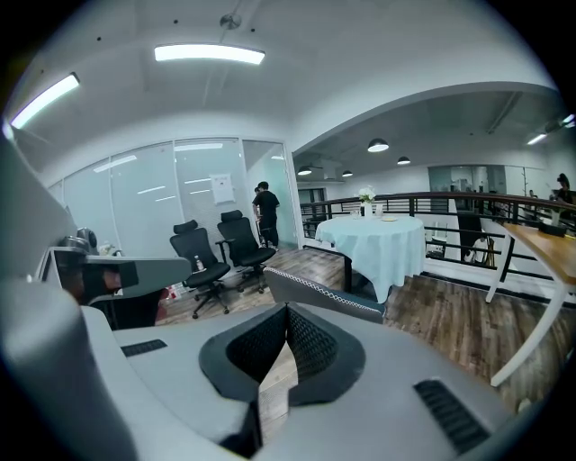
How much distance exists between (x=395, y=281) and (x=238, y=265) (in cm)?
157.5

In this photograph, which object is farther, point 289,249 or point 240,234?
point 289,249

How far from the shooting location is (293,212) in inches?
107.67

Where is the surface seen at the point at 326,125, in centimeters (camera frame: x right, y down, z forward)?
(60.8, -175.8, 178.4)

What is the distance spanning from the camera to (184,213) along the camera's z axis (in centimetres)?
165.6

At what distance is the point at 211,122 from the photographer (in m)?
1.654

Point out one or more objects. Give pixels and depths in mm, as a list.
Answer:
- table (373, 240): 785 mm

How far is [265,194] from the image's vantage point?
9.072 ft

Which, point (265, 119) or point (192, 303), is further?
point (265, 119)

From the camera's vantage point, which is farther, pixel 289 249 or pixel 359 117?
pixel 289 249

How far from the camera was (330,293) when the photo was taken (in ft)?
0.912

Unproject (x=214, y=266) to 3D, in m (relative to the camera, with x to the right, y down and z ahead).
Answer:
(-0.889, 0.384, 1.499)

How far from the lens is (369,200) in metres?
1.110

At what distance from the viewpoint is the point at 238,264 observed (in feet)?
5.126

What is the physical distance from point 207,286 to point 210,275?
2.390 ft

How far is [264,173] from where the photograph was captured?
255.9 centimetres

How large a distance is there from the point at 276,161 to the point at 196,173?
1.582 m

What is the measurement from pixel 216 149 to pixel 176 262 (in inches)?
95.11
